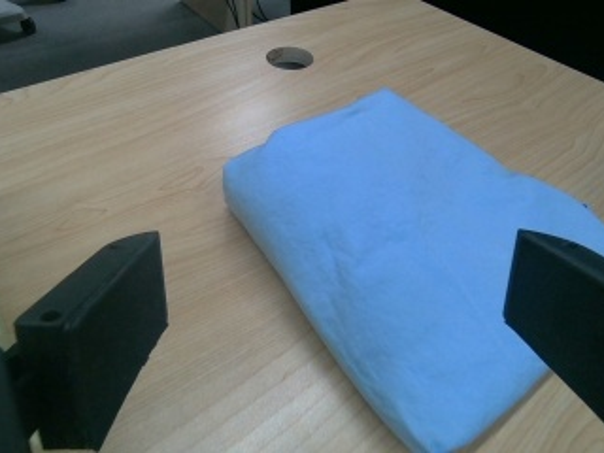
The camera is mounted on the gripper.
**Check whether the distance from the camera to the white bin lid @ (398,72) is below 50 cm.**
can't see any white bin lid

**Find the cloth. Give the pixel, then the depth in centimetres.**
(419,246), 22 cm

